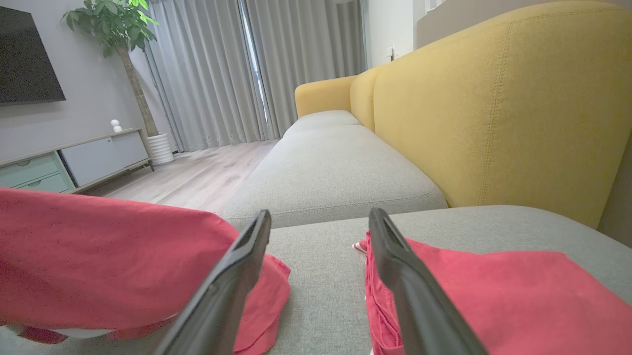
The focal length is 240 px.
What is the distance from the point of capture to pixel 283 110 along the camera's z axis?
3.48 meters

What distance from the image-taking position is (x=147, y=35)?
8.359 ft

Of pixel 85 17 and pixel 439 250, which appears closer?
pixel 439 250

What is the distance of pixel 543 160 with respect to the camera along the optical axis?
44.4 cm

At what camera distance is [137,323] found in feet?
0.62

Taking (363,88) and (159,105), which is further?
(159,105)

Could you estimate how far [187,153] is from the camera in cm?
356.9

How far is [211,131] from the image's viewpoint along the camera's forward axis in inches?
142.67

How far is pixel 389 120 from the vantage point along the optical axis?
1111 mm

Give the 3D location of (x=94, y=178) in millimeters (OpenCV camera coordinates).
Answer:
(-1899, -168, 2021)

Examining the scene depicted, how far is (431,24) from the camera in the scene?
4.185 ft

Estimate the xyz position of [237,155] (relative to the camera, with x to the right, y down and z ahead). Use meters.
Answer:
(-0.951, -0.514, 2.916)

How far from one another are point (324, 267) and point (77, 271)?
0.716 feet

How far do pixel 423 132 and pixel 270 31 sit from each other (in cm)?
322.4

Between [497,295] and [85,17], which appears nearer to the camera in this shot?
[497,295]

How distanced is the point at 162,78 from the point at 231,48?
3.554ft

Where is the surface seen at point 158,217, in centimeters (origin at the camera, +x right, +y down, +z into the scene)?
(-12.6, 1.6, 19.2)

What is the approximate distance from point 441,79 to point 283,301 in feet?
2.03

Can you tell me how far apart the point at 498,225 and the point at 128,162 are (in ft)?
9.81

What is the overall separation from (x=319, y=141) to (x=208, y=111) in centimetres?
309.8

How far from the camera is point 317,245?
339mm

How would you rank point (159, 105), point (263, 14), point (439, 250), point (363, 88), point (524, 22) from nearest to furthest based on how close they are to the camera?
point (439, 250) → point (524, 22) → point (363, 88) → point (263, 14) → point (159, 105)

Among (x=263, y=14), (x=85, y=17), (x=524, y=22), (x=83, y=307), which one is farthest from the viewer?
(x=263, y=14)
